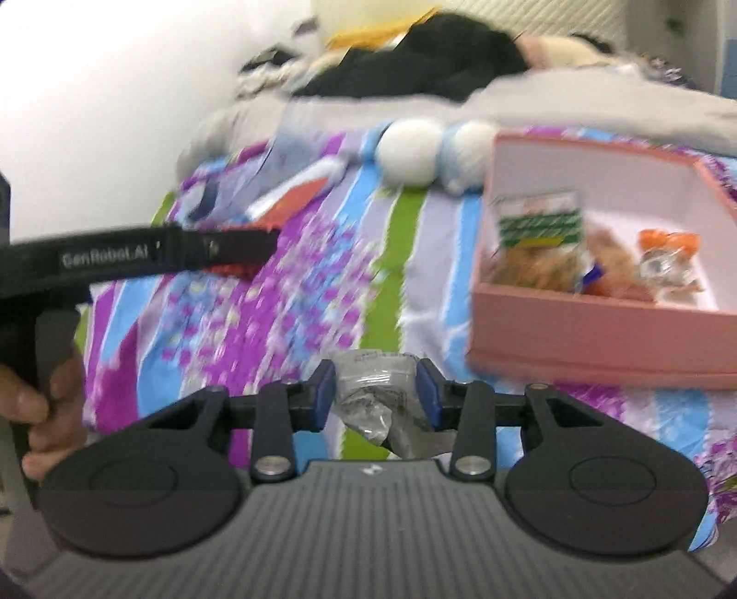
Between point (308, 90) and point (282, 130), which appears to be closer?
point (282, 130)

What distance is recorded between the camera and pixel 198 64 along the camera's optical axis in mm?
1308

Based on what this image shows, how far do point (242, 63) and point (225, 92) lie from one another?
0.282 meters

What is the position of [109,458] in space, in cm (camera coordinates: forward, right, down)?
(4.7, -5.3, 3.5)

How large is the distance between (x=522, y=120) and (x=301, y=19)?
6.000 ft

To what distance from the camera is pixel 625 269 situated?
310 mm

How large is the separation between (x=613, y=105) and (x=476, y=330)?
2.352 ft

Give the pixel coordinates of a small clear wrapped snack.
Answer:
(376, 392)

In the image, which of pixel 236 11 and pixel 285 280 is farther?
pixel 236 11

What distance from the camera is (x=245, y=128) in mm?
810

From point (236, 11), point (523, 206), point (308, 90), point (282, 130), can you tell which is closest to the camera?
point (523, 206)

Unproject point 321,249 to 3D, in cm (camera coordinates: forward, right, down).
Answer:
(51.0, -7.9, -5.5)

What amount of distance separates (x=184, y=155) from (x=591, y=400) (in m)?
1.162

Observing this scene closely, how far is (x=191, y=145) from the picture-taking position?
88.8cm

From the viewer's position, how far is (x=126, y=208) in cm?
107.6

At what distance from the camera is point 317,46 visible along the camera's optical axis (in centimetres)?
174.2

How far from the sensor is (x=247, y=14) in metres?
1.559

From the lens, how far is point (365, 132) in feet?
2.175
